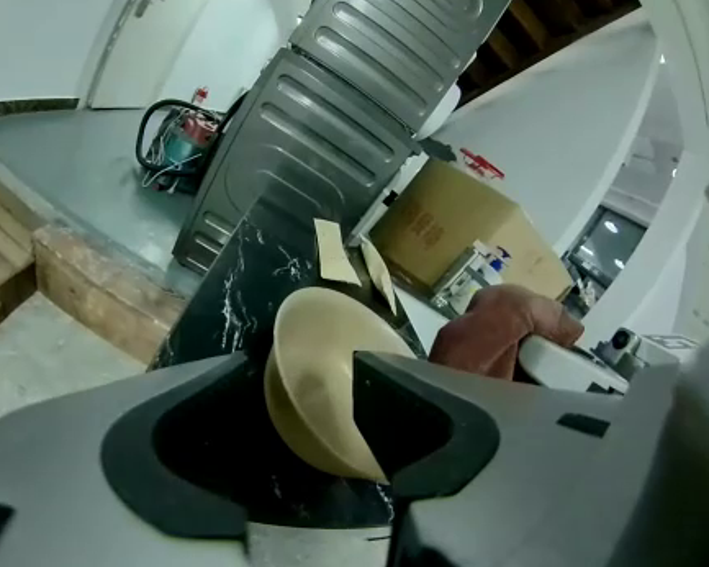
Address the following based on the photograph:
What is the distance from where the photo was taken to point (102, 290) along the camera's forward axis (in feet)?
1.73

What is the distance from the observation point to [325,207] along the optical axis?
0.77m

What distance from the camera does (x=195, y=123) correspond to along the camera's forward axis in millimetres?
933

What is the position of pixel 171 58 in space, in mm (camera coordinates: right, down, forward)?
(-1656, -2123, 1315)

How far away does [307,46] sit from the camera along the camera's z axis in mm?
478

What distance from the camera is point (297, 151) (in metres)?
0.65

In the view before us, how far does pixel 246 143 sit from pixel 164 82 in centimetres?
236.1

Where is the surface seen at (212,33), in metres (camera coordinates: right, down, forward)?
(-1.432, -2.723, 1.554)

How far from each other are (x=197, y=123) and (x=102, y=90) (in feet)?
3.92

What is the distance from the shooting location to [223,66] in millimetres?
2229

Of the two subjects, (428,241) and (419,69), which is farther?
(428,241)

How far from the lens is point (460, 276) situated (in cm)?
62.0

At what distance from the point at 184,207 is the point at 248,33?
3.25m

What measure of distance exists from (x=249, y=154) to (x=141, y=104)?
88.35 inches

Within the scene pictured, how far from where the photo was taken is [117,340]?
65.4 cm

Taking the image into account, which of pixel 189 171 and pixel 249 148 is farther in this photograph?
pixel 189 171

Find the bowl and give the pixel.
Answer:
[323, 389]

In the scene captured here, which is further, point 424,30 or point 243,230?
point 424,30
